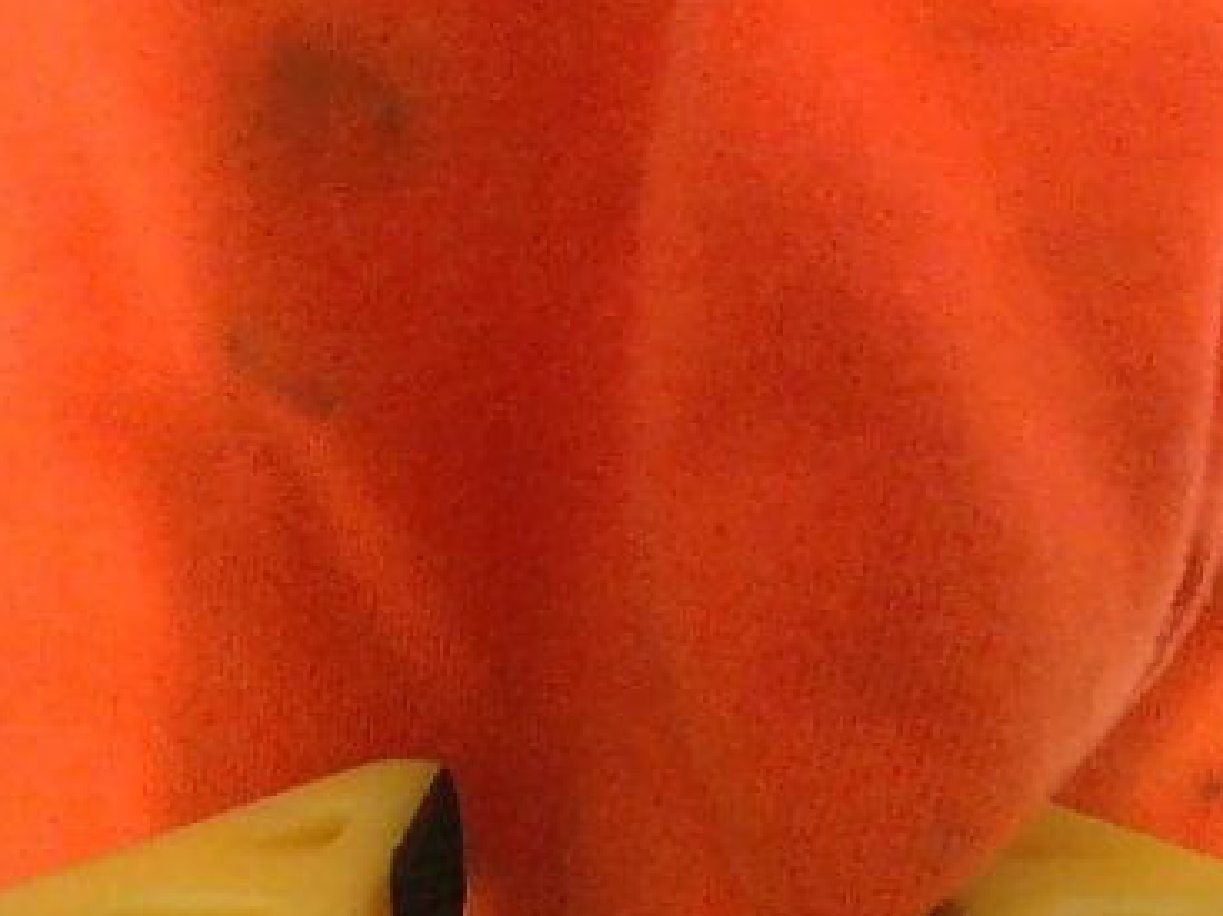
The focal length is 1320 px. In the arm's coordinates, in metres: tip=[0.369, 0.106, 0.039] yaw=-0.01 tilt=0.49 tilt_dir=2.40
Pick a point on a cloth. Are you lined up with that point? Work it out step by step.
Cloth: at (138, 408)
Where the gripper would land: (665, 832)
Error right in the image ≈ -0.047 m
Error up in the image ≈ 0.028 m
Image right, in the arm's axes = (cos(yaw), sin(yaw)) = (cos(-0.01), sin(-0.01)) = (1.000, -0.010)
Image up, in the arm's axes = (-sin(yaw), cos(yaw)) = (0.010, 1.000)
Move = error right × image right + error up × image up = -0.047 × (1.000, -0.010) + 0.028 × (0.010, 1.000) = (-0.047, 0.028) m
Goal = tip + move = (0.369, 0.106) + (-0.047, 0.028) = (0.322, 0.134) m
Distance to move = √((-0.047)² + 0.028²) = 0.055 m
Lined up (within 0.02 m)? 0.055 ≥ 0.02, so no
